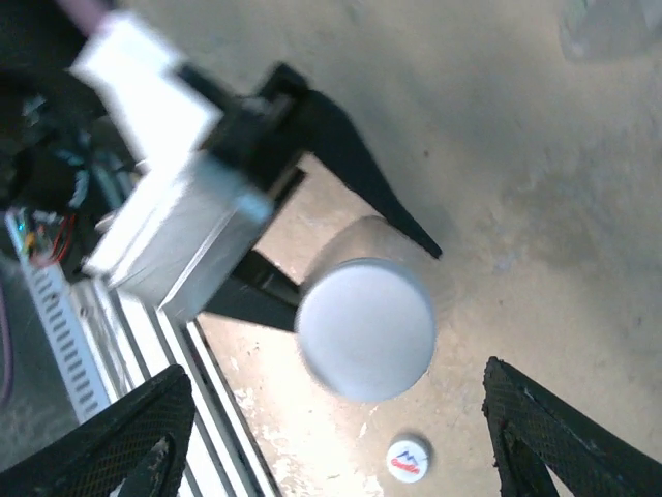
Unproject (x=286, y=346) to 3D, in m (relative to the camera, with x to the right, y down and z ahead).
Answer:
(-0.039, 0.087, 0.351)

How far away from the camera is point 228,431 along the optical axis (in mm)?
355

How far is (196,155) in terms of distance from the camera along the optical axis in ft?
0.32

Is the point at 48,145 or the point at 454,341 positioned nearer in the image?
the point at 454,341

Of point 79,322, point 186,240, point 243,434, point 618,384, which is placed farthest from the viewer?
point 79,322

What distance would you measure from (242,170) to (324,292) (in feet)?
0.13

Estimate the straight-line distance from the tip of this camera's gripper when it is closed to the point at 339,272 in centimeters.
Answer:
3.0

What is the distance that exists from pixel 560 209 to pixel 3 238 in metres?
0.55

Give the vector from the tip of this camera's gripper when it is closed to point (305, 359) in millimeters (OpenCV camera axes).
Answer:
(-9, -1, 19)

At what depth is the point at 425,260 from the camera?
1.097 ft

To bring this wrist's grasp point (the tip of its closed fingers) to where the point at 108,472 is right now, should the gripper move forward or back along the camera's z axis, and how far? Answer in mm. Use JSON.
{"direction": "back", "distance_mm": 33}

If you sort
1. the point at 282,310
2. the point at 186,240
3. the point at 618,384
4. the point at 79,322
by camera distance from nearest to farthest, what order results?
the point at 186,240
the point at 282,310
the point at 618,384
the point at 79,322

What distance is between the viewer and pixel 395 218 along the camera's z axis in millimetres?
171

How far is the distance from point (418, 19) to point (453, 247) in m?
0.21

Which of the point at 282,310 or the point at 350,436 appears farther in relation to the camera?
the point at 350,436

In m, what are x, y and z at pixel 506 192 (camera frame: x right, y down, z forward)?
(0.142, -0.044, 0.327)

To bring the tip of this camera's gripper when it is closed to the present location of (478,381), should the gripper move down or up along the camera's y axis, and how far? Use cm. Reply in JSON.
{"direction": "down", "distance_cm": 7.3}

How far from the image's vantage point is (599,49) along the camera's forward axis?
0.32 metres

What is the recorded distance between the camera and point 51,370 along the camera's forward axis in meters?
0.40

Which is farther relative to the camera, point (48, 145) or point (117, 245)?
point (48, 145)

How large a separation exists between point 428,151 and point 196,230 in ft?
0.93

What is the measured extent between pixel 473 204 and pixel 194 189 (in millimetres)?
280

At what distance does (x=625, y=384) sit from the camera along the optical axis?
11.49 inches

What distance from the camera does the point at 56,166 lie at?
0.37 metres

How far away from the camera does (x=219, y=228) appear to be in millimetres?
99

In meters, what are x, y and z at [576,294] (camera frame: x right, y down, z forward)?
(0.187, 0.037, 0.306)

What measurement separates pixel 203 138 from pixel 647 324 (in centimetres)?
33.7
